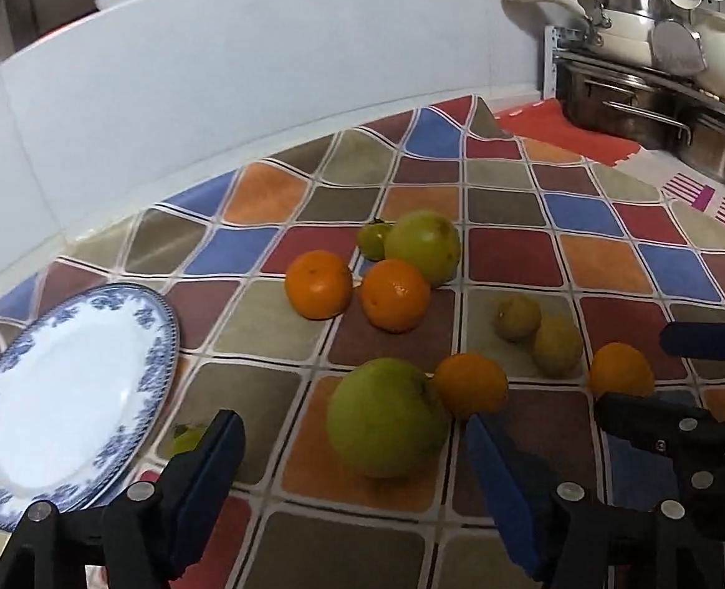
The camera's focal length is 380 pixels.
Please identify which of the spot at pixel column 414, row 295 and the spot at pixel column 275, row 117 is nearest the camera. Closer: the spot at pixel column 414, row 295
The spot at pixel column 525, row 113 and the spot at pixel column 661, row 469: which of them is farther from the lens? I'd go with the spot at pixel column 525, row 113.
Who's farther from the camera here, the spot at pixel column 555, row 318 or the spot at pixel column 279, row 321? The spot at pixel column 279, row 321, by depth.
